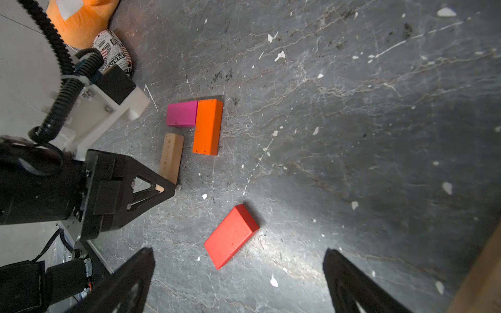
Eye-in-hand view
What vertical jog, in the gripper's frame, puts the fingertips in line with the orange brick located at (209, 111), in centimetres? up by 4.1 cm
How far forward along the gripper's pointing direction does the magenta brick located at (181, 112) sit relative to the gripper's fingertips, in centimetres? approx. 16.6 cm
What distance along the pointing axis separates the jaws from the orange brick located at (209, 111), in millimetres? approx. 140 mm
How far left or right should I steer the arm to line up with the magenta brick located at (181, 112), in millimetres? left by 80 mm
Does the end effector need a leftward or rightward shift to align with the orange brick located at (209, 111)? left
